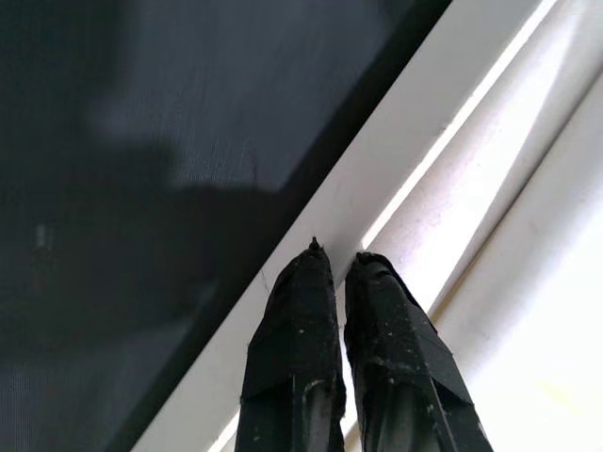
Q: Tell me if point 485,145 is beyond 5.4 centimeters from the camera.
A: Yes
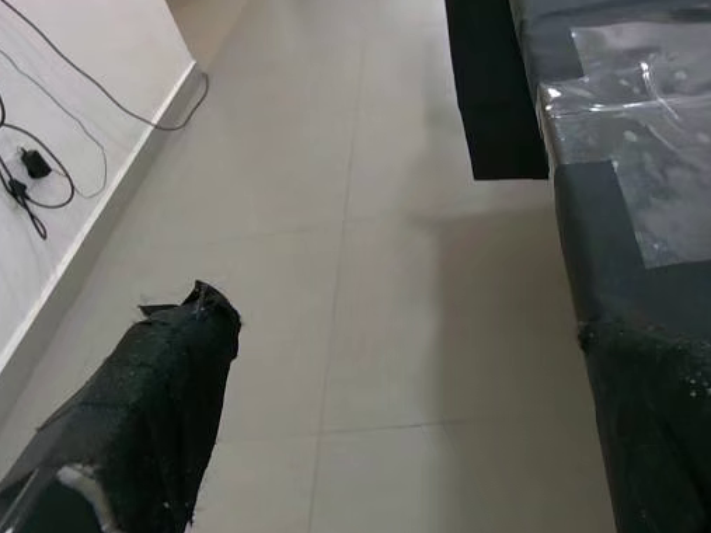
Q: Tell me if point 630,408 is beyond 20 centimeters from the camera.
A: No
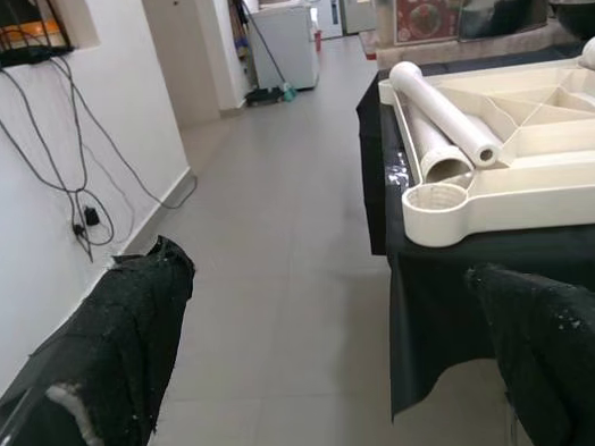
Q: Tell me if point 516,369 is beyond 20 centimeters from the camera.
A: No
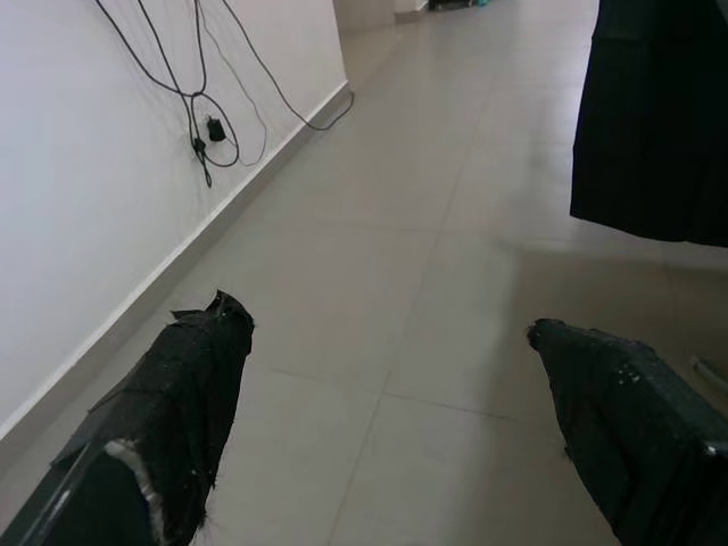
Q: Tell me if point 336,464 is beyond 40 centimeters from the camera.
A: Yes
